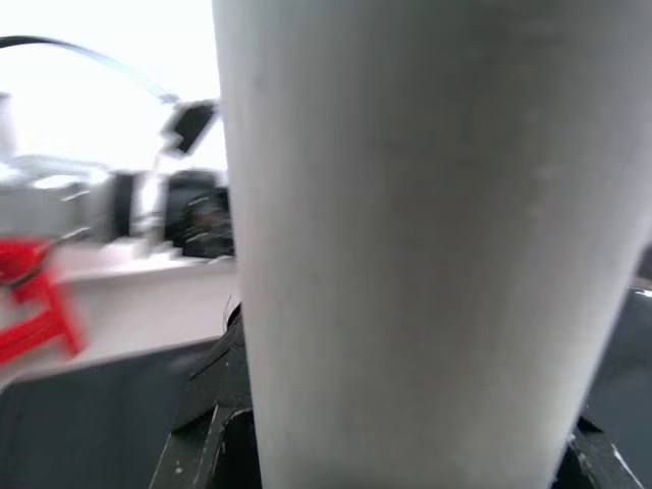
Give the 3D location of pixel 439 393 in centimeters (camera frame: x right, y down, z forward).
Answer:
(1.4, 1.9, 5.0)

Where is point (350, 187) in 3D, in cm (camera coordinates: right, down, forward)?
(0.3, -0.6, 4.3)

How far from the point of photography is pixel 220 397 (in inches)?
2.50

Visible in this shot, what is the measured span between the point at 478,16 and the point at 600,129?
0.055 ft

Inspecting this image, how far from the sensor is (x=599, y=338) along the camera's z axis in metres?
0.052

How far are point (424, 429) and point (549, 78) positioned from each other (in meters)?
0.043

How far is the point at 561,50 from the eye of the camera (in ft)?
0.121

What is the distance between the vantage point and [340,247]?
0.046m

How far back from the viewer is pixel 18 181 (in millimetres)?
257

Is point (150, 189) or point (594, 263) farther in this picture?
point (150, 189)

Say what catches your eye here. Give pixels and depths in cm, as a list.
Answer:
- leg [429, 235]: 4.3 cm

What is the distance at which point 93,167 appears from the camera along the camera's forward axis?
280 mm

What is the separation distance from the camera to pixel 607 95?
3.8 centimetres

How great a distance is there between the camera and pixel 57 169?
0.897 ft

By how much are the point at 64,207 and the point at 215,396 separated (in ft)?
0.849

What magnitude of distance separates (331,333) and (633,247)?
0.119 feet

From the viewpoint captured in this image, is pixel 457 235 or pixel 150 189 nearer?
pixel 457 235

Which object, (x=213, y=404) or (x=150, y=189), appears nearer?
(x=213, y=404)
